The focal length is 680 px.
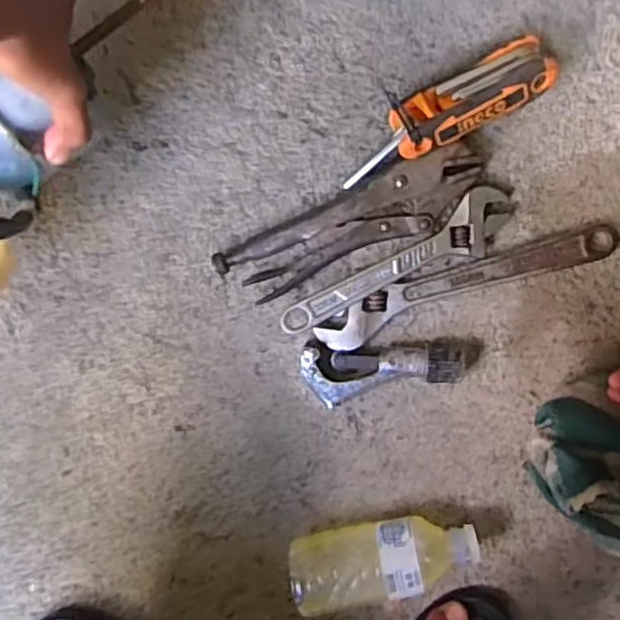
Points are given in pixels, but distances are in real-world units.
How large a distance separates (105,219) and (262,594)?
346mm

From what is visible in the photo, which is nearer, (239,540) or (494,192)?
(494,192)

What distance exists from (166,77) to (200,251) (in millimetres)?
136

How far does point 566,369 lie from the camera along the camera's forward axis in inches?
21.33

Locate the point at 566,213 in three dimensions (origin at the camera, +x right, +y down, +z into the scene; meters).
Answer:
(0.207, -0.077, 0.528)

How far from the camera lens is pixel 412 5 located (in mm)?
520

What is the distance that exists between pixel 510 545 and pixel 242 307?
0.310 metres

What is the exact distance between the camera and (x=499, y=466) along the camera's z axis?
559 millimetres

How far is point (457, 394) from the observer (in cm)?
55.4

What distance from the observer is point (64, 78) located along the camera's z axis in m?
0.393

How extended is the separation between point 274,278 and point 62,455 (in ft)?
0.778

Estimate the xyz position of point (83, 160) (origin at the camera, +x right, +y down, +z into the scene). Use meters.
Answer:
(-0.173, -0.115, 0.559)

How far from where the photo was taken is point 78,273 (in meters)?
0.570

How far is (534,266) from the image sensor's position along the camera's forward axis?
1.735 feet

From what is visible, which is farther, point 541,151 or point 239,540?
point 239,540

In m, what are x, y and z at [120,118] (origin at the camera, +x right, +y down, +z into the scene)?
(-0.145, -0.148, 0.555)

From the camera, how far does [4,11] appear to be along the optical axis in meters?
0.336

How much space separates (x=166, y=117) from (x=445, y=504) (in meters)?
0.390

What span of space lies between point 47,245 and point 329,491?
1.003 feet

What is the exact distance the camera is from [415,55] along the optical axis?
1.719 feet

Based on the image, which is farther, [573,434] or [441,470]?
[441,470]
